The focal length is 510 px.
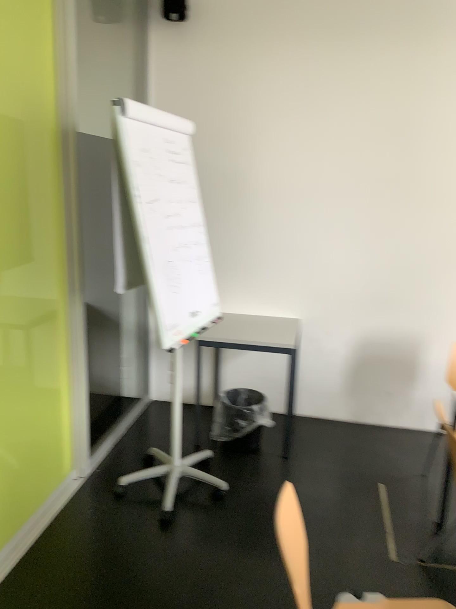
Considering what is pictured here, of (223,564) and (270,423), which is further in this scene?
(270,423)

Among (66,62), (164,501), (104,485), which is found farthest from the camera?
(104,485)

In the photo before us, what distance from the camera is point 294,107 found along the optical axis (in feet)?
10.6

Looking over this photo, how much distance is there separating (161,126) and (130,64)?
1.35 meters

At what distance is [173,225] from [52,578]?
63.6 inches

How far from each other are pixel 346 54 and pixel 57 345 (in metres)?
2.40

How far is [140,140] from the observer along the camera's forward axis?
215 centimetres

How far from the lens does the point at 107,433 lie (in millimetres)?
3223

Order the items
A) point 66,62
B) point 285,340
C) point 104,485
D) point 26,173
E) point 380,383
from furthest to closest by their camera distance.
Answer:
point 380,383
point 285,340
point 104,485
point 66,62
point 26,173

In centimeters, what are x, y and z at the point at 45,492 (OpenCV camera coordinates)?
(-89, 95, 249)

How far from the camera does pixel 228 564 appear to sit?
2.21 m

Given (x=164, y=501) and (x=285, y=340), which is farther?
(x=285, y=340)

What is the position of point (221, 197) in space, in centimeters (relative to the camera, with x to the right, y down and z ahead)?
(-4, -68, 345)

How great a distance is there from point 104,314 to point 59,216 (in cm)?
121

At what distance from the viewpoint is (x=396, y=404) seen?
351 centimetres

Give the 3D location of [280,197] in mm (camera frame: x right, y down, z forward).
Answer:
(354, -666, 3365)

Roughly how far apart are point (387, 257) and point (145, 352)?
1880mm

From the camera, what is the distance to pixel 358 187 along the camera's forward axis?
3252mm

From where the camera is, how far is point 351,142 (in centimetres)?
320

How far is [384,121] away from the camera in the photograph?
3.13m

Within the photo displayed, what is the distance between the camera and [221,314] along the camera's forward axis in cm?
325

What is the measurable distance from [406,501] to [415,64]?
8.24ft
